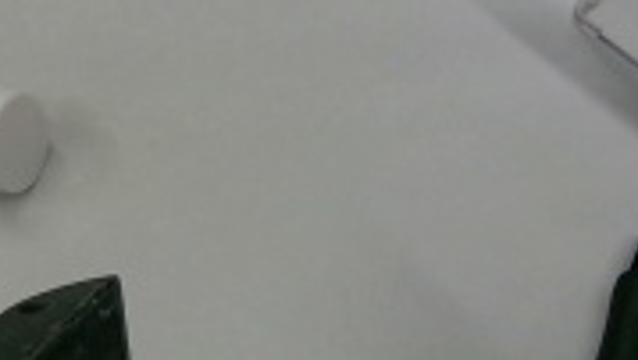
Operator: Does the point at (187,212) sit beyond the 10 cm mark from the camera? Reply YES or NO.
Robot: YES.
Operator: Check the photo: how much farther is the point at (87,229) than the point at (632,283) in cm?
Robot: 3.3 cm.
Operator: how far away is the point at (593,347) from the camera in this shot
Give it in cm.
Robot: 17.3 cm.
Operator: Now find how far the point at (87,229) is from the point at (593,347). Give it in cm.
Robot: 12.9 cm.
Operator: 30 cm: is the point at (247,351) farther than that from the camera? Reply YES or NO.
Robot: NO.
Operator: what is distance of the point at (144,272) to the camera
Give it in cm.
Robot: 19.7 cm.
